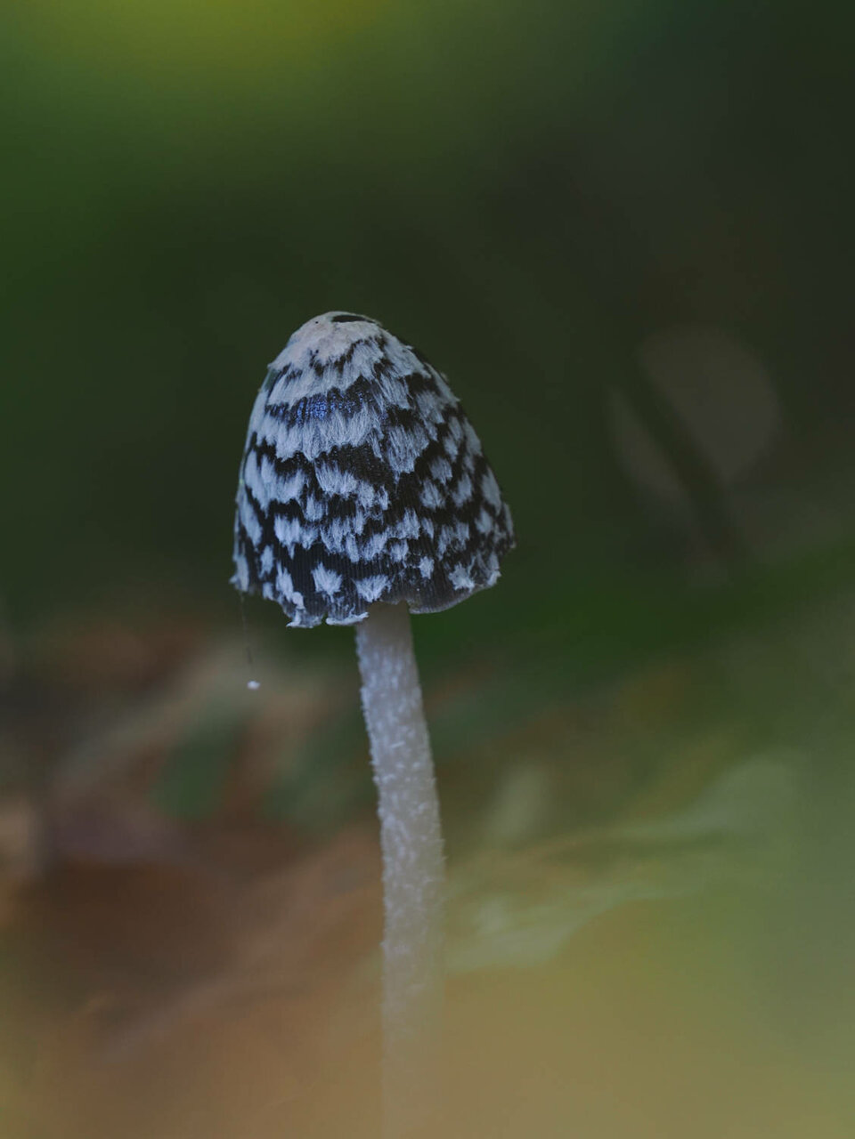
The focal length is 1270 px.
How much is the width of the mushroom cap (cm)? Approximately 5.2 cm
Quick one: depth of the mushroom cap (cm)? Approximately 21.9 cm
